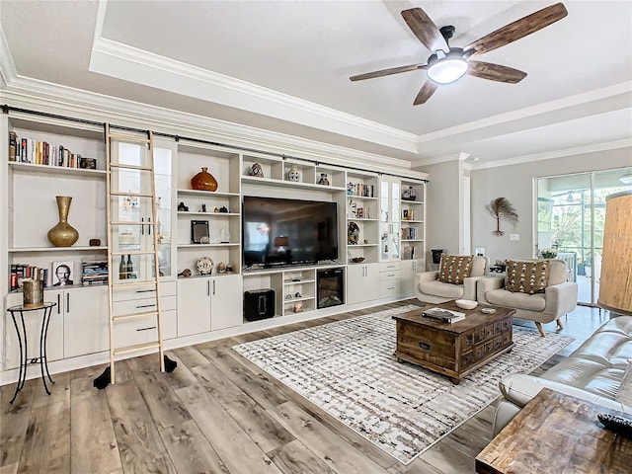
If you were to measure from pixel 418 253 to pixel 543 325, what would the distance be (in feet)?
8.09

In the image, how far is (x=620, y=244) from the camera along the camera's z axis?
82 centimetres

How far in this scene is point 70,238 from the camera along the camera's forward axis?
3.15m

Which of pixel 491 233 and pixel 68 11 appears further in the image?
pixel 491 233

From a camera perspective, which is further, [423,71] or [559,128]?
[559,128]

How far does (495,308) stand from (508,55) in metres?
2.47

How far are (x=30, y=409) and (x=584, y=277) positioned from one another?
732cm

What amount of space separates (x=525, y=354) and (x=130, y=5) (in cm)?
456

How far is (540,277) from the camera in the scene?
4.14 metres

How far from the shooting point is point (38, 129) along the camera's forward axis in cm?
320

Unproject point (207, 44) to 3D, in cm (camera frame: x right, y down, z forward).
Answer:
(-93, -166, 286)

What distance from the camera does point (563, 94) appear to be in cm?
392

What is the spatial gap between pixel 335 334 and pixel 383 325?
75 cm

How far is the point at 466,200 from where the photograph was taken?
6895 millimetres

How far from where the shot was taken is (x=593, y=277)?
538 centimetres

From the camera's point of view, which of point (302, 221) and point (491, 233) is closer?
point (302, 221)

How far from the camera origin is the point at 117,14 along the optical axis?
2443 mm

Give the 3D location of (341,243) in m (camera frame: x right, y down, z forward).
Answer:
(0.40, 0.10, 5.25)

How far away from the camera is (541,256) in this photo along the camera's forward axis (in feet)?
18.7

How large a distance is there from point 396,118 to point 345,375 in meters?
3.56

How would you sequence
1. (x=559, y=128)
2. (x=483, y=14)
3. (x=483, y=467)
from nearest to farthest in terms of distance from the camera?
(x=483, y=467) < (x=483, y=14) < (x=559, y=128)

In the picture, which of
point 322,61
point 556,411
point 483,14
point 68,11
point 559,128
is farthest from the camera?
point 559,128

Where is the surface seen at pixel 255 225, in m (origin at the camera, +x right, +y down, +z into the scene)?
(-0.79, -0.15, 4.32)
